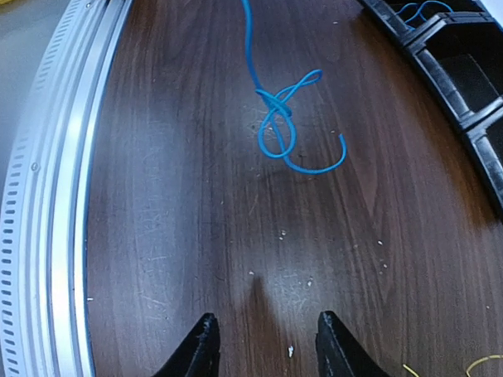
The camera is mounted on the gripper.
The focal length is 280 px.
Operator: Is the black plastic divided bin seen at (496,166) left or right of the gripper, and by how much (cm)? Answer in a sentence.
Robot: Seen from the wrist camera, the black plastic divided bin seen at (496,166) is offset from the fingertips by 24.3 cm to the right.
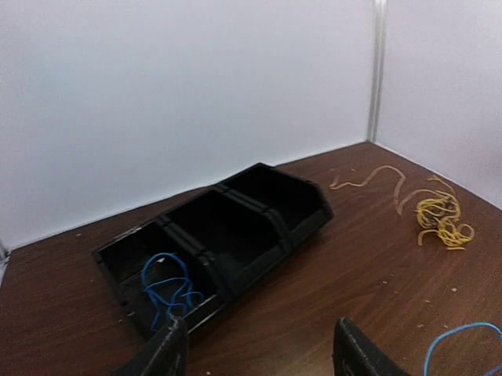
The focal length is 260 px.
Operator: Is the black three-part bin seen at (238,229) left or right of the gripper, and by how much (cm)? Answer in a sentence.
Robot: Seen from the wrist camera, the black three-part bin seen at (238,229) is offset from the fingertips by 3.9 cm to the left.
